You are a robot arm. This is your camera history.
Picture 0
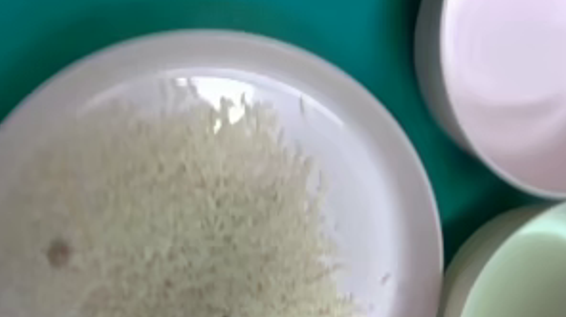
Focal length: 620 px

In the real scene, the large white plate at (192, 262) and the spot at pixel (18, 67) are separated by 9.6 centimeters, point to point.
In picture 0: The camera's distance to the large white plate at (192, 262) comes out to 24.8 centimeters.
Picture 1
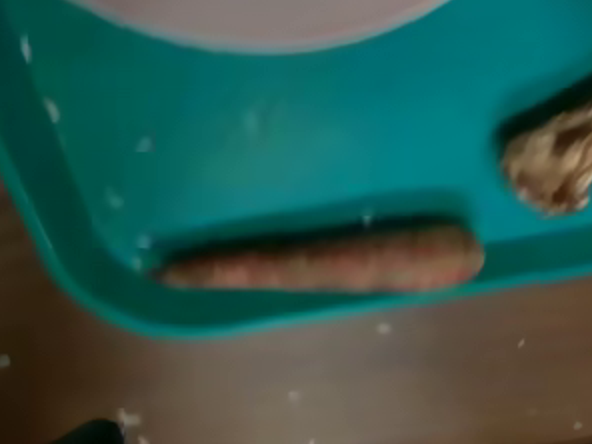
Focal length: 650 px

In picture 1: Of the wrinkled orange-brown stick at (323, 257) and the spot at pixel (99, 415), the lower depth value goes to the wrinkled orange-brown stick at (323, 257).
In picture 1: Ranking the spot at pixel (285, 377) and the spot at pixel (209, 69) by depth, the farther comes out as the spot at pixel (285, 377).
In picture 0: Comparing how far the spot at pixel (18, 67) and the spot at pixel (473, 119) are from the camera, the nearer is the spot at pixel (18, 67).
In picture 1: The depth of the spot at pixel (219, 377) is 30.3 centimeters.
